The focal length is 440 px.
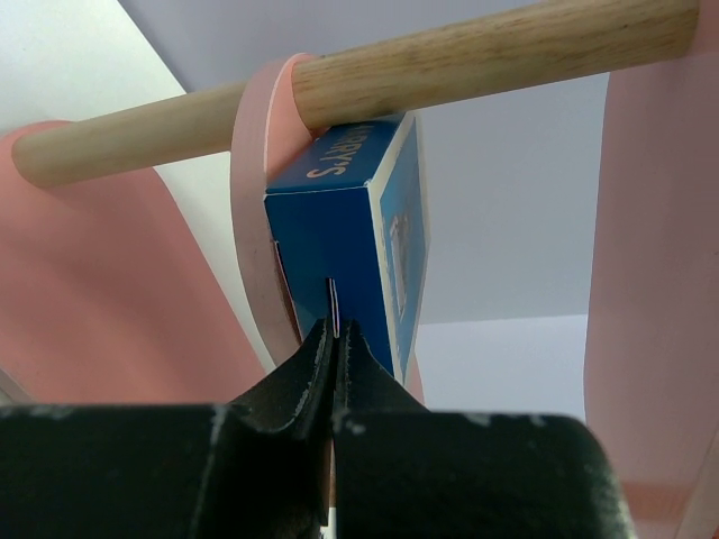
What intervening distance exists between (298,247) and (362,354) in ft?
0.178

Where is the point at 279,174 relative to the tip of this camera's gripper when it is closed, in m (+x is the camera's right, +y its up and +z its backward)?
(-0.022, 0.052, -0.005)

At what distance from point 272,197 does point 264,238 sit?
0.076 ft

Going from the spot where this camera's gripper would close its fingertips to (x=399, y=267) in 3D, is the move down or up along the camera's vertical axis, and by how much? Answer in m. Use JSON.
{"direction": "up", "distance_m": 0.020}

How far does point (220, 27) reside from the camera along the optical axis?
0.382 metres

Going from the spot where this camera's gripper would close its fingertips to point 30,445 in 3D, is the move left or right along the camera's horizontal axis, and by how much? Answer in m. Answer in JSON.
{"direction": "left", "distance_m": 0.019}

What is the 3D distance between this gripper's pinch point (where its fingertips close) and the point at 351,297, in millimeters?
11

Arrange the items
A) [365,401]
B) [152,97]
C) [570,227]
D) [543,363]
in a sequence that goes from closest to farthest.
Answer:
[365,401], [152,97], [570,227], [543,363]

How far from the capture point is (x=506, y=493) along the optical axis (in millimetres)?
30

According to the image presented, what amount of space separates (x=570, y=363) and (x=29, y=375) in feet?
2.622

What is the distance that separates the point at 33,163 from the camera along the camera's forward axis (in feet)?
0.774

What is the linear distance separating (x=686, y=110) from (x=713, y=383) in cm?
10.2

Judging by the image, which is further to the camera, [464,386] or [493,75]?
[464,386]

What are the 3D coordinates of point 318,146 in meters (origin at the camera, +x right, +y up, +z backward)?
(-0.016, 0.053, -0.183)

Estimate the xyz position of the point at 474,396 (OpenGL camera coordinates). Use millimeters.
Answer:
(218, -227, -816)

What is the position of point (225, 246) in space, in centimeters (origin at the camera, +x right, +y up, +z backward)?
(-14.1, 3.0, -47.1)

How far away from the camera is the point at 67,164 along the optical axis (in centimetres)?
23.3

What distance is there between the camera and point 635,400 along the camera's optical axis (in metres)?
0.258

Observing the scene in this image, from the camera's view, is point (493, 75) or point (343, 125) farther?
point (343, 125)

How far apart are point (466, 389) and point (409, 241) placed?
27.26 inches

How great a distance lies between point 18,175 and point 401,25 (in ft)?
1.002

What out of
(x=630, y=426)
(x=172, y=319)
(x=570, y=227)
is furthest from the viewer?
(x=570, y=227)

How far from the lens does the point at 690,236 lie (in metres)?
0.171

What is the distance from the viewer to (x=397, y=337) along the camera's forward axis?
17.2 cm

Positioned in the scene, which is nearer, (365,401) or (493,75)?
(365,401)

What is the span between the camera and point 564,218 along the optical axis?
0.585m

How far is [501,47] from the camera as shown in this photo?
0.164 metres
